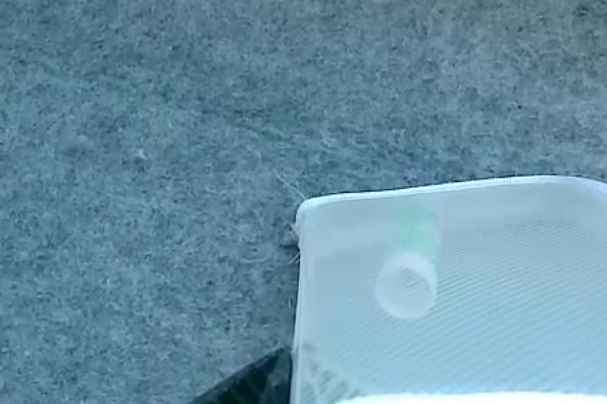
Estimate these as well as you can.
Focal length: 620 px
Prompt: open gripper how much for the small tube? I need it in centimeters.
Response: 2.0 centimetres.

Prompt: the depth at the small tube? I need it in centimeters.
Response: 24.4 centimetres.

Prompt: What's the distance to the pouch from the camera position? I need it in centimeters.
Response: 24.1 centimetres.

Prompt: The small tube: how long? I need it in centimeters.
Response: 4.4 centimetres.

